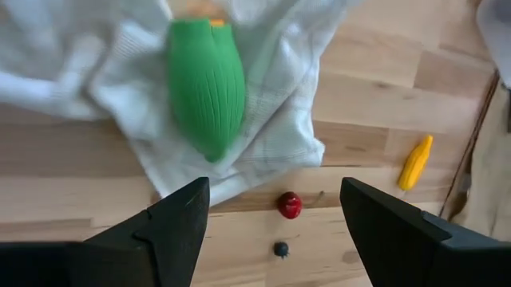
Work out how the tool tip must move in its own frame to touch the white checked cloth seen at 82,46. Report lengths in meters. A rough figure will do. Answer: The hand-frame displacement from the fingertips to the white checked cloth seen at 82,46 is 0.10 m to the left, 0.06 m up and 0.05 m forward.
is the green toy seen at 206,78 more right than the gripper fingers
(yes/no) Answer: no
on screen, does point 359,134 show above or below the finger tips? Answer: In the image, point 359,134 is above the finger tips.
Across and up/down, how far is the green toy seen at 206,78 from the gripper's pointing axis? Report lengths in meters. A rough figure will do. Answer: To line the gripper up with the green toy seen at 206,78 in its own frame, it should move 0.04 m to the left and 0.04 m up.
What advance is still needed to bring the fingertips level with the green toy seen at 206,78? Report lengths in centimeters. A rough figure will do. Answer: That'd be 6 cm.
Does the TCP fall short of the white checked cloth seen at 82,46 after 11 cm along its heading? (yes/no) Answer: no
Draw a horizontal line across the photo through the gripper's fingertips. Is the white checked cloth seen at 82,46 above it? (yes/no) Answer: Yes.
